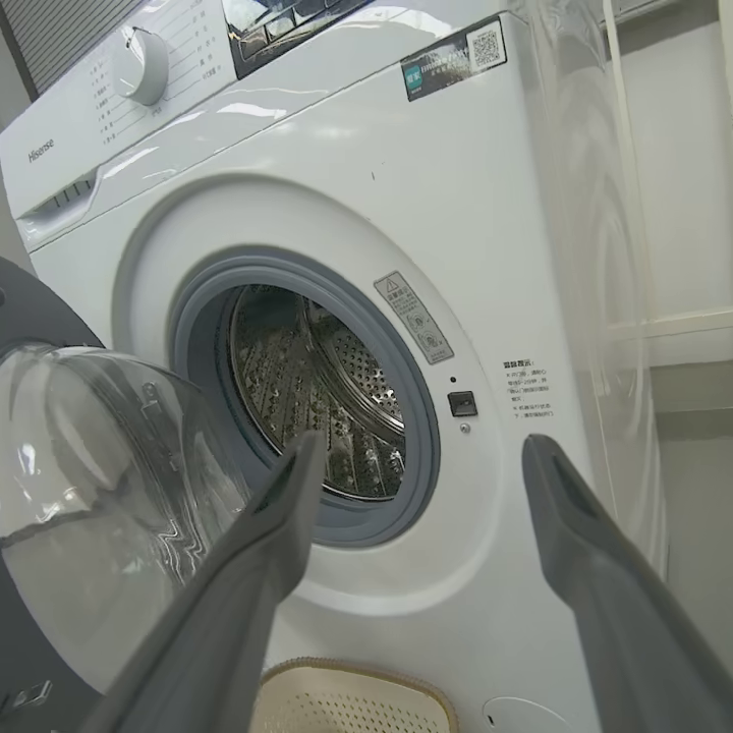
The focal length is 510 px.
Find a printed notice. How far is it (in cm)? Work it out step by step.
Location: (524, 375)
Edge pixels: (523, 359), (532, 418)
Size in the image = √((532 − 523)² + (418 − 359)²) = 60 px
Physical size ≈ 4.4 cm
Depth = focal length × physical size / size in the image = 510 × 4.4 / 60 = 37.4 cm
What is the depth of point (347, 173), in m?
0.355
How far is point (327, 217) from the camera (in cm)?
39.1
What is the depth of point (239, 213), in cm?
43.0
